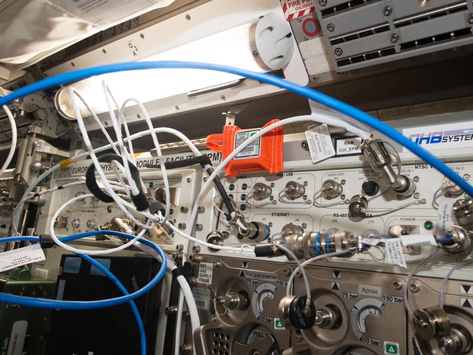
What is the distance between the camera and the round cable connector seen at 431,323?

Around 462 mm.

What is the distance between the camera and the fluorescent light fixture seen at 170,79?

Around 762 mm.

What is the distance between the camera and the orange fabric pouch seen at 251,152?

Around 656 mm.

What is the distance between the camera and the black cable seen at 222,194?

Around 652 mm.

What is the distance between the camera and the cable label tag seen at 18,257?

Around 705 mm.

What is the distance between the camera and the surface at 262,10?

Around 657 mm.

